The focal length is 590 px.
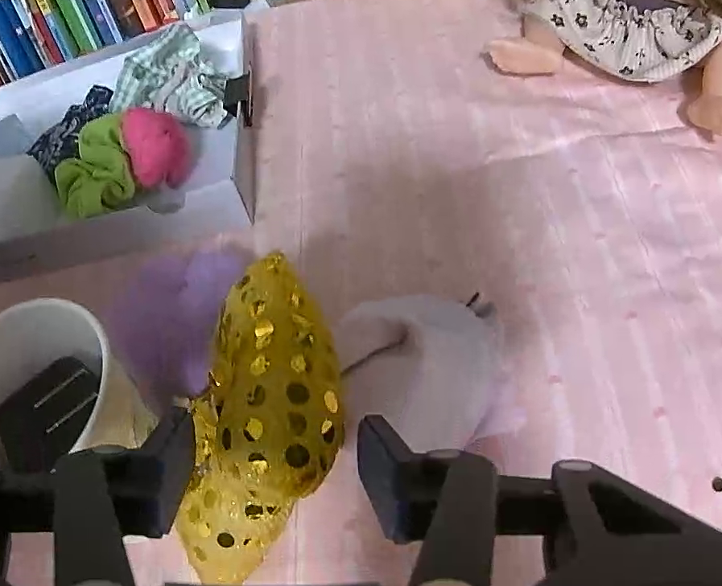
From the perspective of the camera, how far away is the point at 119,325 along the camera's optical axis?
26.7 centimetres

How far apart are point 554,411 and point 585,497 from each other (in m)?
0.164

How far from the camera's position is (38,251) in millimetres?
310

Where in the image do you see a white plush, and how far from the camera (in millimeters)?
(433,362), 208 millimeters

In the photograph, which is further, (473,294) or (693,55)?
(693,55)

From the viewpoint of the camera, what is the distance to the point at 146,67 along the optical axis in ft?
1.154

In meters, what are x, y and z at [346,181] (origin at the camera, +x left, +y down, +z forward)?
(0.008, -0.063, 0.336)

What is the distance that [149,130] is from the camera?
11.87 inches

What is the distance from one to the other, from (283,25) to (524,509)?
471mm

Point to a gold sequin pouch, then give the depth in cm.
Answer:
[272, 395], 13.2 cm

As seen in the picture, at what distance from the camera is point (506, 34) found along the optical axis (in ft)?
1.332

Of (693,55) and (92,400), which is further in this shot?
(693,55)

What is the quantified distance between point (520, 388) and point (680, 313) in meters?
0.089

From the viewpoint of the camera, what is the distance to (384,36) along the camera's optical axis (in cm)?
43.1

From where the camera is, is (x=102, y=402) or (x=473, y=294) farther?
(x=473, y=294)

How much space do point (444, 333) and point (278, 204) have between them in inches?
6.02

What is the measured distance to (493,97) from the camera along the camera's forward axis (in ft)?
1.197

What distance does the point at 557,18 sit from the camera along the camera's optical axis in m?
0.357

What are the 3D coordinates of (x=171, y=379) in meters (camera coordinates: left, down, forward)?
(0.080, 0.037, 0.245)
